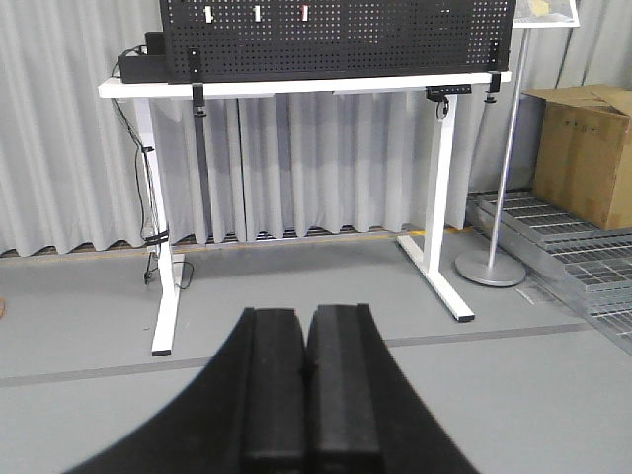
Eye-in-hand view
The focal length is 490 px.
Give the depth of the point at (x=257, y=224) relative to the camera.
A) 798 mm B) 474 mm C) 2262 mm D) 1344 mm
C
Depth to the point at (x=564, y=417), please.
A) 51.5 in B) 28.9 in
A
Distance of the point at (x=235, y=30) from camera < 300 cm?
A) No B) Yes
B
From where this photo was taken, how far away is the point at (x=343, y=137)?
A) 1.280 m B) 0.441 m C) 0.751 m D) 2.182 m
D
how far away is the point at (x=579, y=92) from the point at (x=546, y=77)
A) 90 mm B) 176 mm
B
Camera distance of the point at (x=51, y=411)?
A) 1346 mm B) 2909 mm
A
